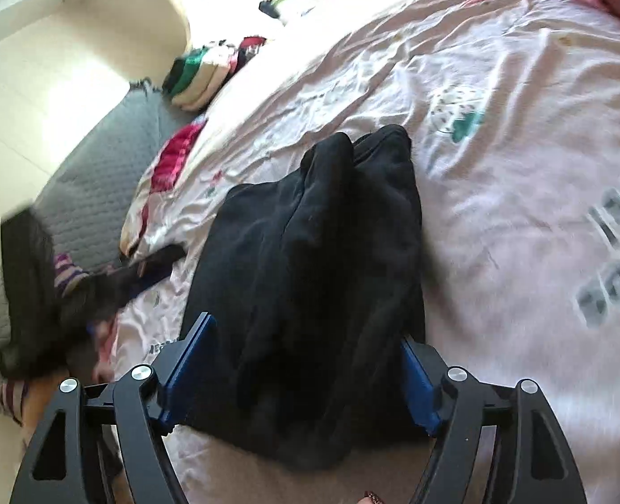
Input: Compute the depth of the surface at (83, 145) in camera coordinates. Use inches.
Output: about 41.4in
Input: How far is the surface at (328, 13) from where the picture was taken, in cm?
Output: about 76.9cm
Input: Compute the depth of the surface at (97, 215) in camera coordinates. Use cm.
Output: about 96.1cm
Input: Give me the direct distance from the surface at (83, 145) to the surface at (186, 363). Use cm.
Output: about 167.6cm
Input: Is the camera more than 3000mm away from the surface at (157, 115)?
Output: no
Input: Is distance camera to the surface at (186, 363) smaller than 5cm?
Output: no
